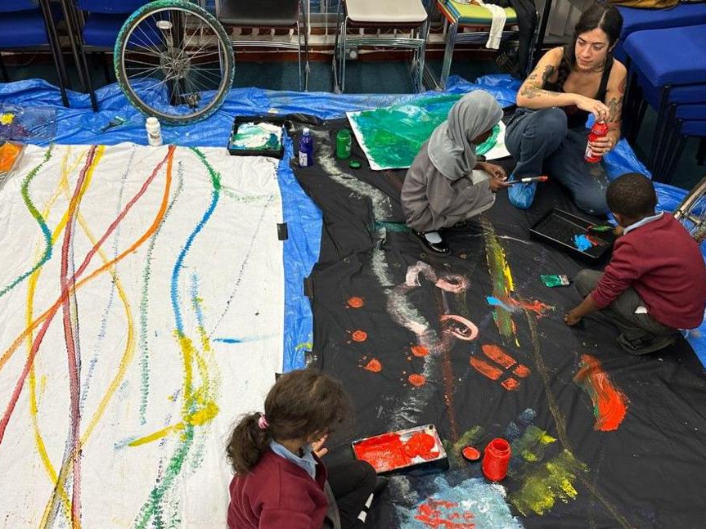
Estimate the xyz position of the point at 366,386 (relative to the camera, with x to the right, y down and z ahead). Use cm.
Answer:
(5, 47, 243)

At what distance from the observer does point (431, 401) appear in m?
2.40

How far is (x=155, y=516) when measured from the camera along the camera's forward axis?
2.02 m

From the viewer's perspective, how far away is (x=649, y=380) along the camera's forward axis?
2.51 metres

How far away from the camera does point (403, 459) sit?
2.18m

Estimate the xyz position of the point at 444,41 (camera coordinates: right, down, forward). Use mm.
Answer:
(709, -1731, 4892)

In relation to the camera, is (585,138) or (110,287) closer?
(110,287)

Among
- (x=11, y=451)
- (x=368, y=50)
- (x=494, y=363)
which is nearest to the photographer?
(x=11, y=451)

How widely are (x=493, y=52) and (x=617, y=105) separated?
1.83m

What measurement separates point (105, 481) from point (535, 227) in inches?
88.3

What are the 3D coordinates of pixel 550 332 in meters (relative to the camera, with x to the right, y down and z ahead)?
(0.83, 0.29, 2.69)

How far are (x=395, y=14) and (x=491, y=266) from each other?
6.27 feet

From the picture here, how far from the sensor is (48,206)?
10.3ft

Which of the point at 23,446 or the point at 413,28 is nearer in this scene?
the point at 23,446

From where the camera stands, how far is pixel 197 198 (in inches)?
128

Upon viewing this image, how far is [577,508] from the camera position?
209 cm

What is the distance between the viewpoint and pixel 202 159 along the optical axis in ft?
11.6

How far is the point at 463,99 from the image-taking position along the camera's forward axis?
277cm

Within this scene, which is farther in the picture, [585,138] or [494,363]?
[585,138]

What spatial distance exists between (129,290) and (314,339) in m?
0.86

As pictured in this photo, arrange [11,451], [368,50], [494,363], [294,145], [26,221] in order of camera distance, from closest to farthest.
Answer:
[11,451]
[494,363]
[26,221]
[294,145]
[368,50]

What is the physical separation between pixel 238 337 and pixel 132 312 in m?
0.48

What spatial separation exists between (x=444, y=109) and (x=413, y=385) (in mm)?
2171
